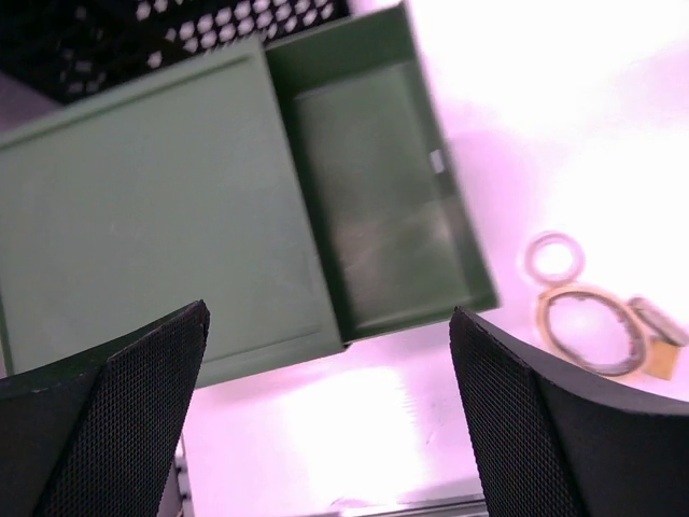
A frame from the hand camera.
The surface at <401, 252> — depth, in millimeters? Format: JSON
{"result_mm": 287}

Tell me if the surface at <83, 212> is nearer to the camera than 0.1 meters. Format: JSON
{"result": false}

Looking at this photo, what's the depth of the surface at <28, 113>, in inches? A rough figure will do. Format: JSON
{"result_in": 16}

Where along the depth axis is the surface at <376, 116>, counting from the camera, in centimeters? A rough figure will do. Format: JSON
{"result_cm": 30}

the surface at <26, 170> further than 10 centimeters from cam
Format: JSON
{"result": true}

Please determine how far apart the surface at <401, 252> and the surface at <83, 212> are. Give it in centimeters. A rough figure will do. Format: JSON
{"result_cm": 20}

